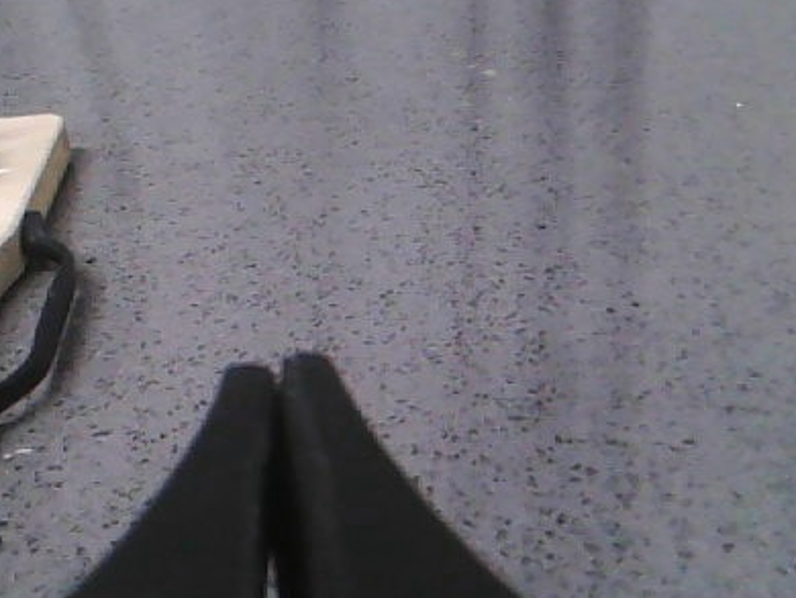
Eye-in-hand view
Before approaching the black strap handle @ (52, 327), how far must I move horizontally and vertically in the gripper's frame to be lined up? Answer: left 63 millimetres and down 69 millimetres
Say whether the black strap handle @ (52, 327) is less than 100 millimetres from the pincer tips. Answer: no
